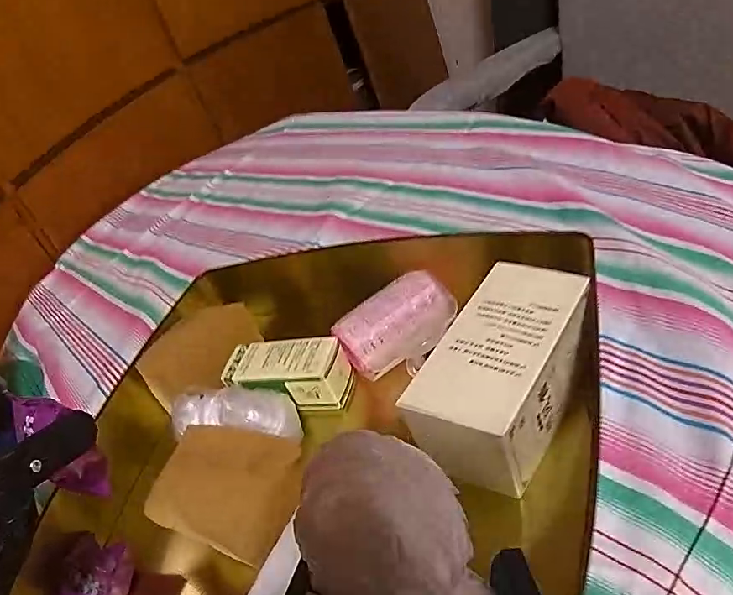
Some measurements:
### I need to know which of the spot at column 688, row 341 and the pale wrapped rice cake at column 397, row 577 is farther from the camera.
spot at column 688, row 341

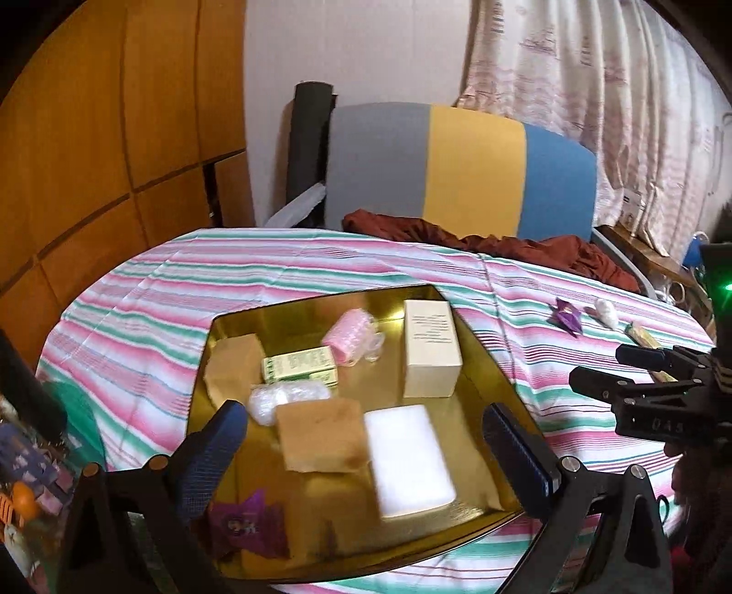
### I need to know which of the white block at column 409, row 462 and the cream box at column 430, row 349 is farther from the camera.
cream box

